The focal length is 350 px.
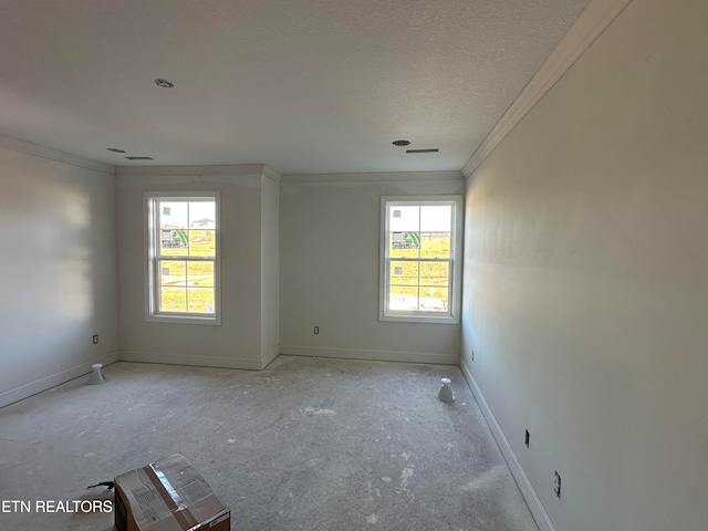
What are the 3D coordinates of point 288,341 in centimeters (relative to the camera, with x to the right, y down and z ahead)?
(-91, 105, 478)

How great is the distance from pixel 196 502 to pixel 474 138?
3.15 meters

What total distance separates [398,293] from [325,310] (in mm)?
1009

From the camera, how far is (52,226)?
3602 mm

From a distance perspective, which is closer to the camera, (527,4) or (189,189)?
(527,4)

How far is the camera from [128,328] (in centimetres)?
444

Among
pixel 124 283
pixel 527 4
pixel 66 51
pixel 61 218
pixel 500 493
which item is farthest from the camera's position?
pixel 124 283

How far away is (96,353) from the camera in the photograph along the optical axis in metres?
4.15

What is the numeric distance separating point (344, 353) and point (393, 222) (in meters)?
1.86

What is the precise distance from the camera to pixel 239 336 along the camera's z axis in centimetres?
423

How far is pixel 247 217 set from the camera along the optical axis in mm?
4145

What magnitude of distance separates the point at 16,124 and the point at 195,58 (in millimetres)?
2208

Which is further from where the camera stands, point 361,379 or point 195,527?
point 361,379

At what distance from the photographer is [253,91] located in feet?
6.91

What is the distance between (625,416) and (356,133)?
2505mm

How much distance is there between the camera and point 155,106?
7.75 ft

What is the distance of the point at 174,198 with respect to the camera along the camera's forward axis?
14.2 feet

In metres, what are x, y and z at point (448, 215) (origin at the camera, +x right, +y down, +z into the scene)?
(1.22, -0.65, 4.48)

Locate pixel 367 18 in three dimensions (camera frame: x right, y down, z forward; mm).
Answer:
(56, -1009, 1413)

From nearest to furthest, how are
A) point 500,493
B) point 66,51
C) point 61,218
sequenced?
point 66,51 → point 500,493 → point 61,218

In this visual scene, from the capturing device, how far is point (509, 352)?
2418 mm

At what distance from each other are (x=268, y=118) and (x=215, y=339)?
2841 mm
